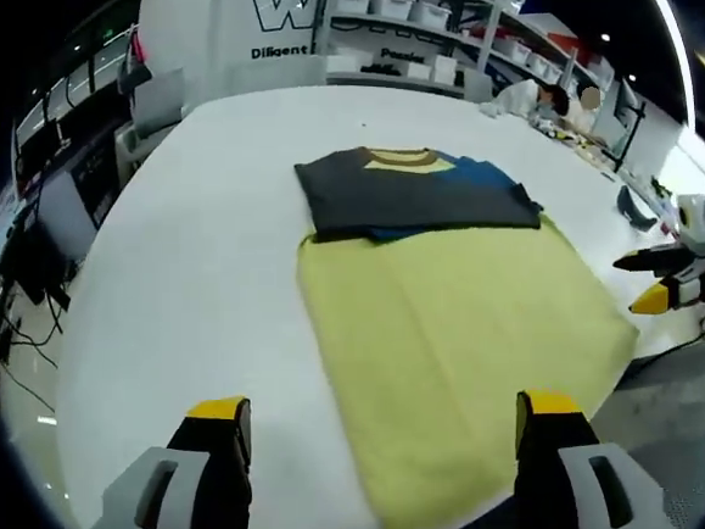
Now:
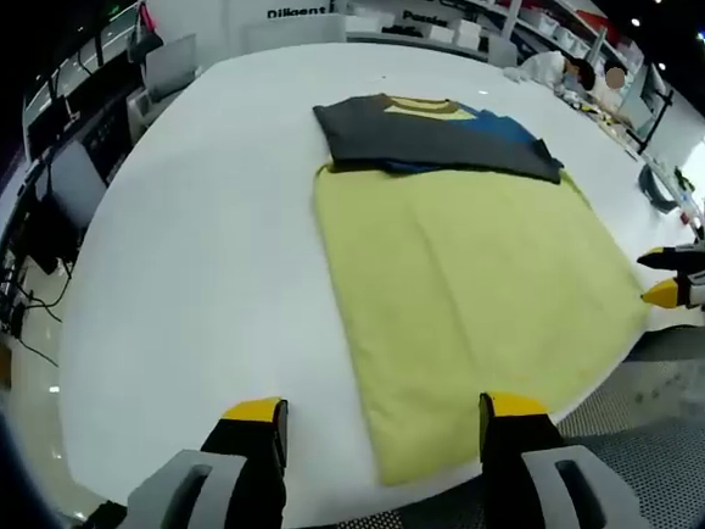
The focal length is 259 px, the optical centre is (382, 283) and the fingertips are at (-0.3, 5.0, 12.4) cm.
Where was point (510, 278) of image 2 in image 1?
[494, 340]
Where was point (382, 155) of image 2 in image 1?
[365, 222]
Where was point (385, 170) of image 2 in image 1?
[368, 237]
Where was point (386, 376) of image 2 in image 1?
[382, 449]
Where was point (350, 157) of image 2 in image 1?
[332, 226]
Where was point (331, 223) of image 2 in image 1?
[318, 301]
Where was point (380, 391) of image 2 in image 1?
[376, 463]
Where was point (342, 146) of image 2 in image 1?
[324, 214]
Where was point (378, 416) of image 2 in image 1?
[375, 482]
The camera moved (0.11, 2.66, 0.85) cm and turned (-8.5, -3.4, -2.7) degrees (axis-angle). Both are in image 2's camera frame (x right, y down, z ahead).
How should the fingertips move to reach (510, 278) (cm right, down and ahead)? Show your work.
In image 1: (494, 340)
Lens distortion: too large to triangulate
Depth by eye ~ 18.3 cm
Right of the camera ~ 10.0 cm
Down from the camera ~ -0.4 cm
Offset = (right, down, depth) - fingertips = (10.0, -0.4, 18.3) - (-0.3, 5.0, 12.4) = (10.3, -5.4, 5.9) cm
If I closed now, would that point be between the fingertips? no
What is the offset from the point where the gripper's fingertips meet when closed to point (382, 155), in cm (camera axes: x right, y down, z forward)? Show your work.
In image 1: (365, 222)
Lens distortion: too large to triangulate
Depth by eye ~ 22.4 cm
Right of the camera ~ 0.1 cm
Down from the camera ~ -12.2 cm
Offset = (right, down, depth) - fingertips = (0.1, -12.2, 22.4) - (-0.3, 5.0, 12.4) = (0.4, -17.2, 10.0) cm
If I closed now, would that point be between the fingertips? no
